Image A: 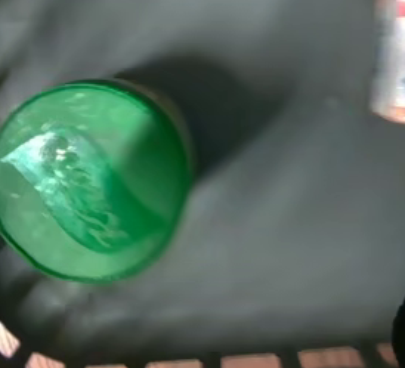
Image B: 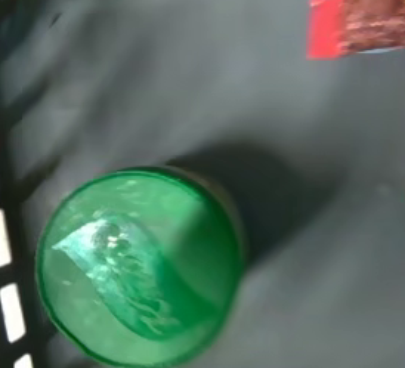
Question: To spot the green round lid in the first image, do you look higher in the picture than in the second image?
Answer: yes

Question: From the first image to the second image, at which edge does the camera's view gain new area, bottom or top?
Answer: top

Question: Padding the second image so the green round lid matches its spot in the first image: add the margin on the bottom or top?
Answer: bottom

